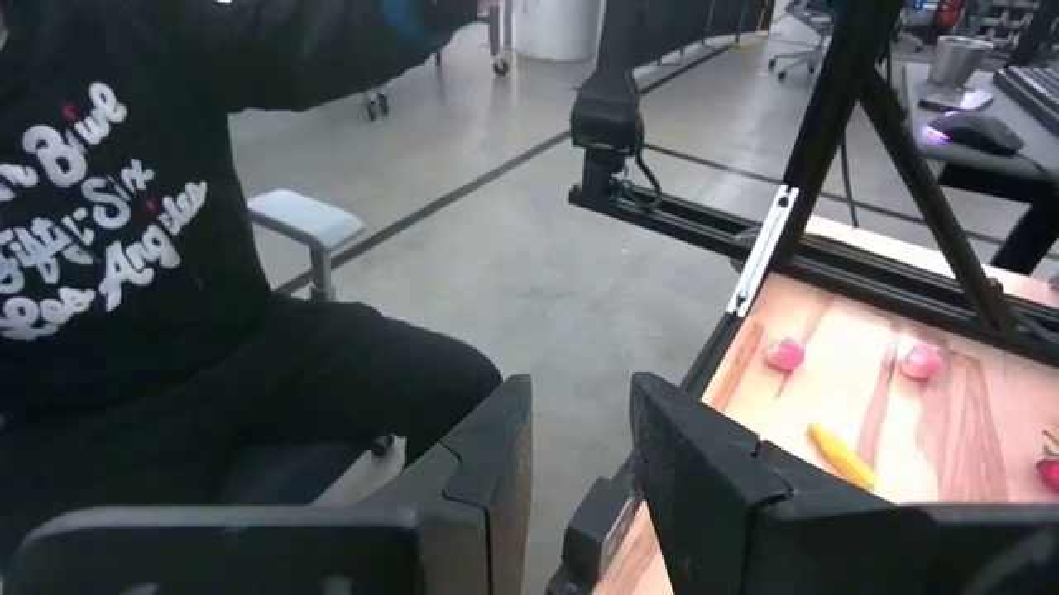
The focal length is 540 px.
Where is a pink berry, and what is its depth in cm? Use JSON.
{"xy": [920, 362], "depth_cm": 50.0}
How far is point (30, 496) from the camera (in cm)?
56.9
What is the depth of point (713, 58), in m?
4.808
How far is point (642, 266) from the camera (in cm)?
215.3
